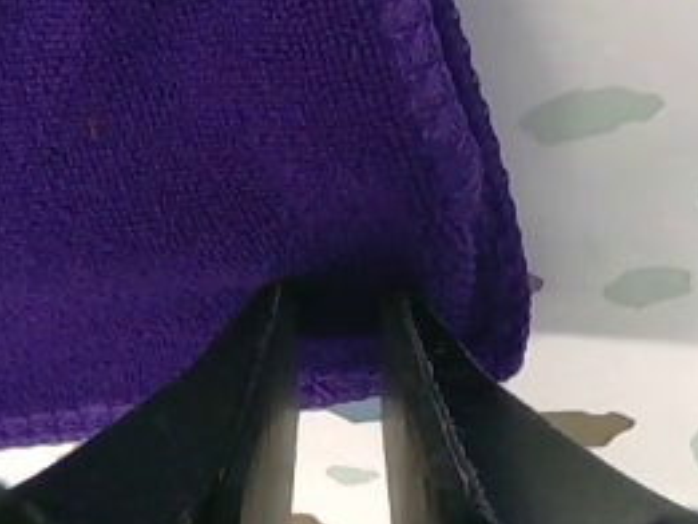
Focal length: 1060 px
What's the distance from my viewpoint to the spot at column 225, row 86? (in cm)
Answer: It's 14 centimetres away.
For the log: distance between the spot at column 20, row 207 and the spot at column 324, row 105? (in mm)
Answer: 51 millimetres or so.
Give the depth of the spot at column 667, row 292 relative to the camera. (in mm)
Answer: Estimated at 145 millimetres.
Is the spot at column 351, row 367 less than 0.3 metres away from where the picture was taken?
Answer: Yes
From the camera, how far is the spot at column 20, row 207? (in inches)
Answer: The spot at column 20, row 207 sits about 6 inches away.
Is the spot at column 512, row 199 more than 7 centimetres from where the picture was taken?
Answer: Yes
